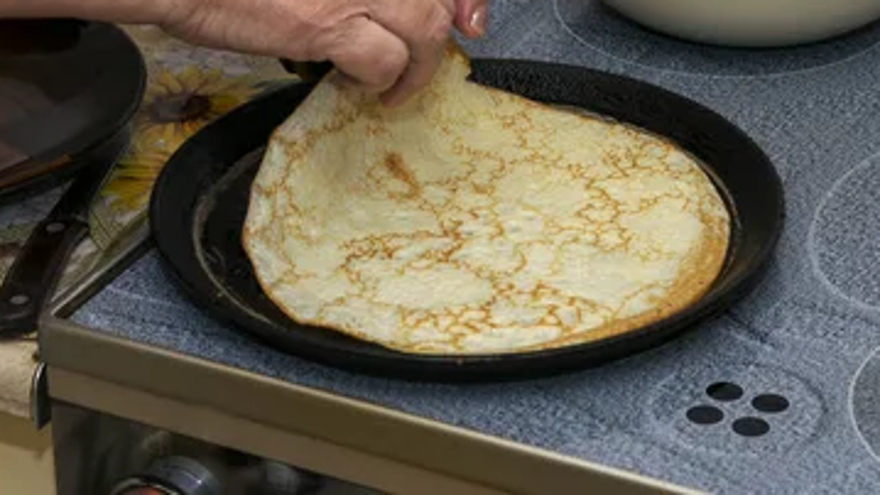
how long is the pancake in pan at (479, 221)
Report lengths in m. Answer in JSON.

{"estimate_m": 0.19}

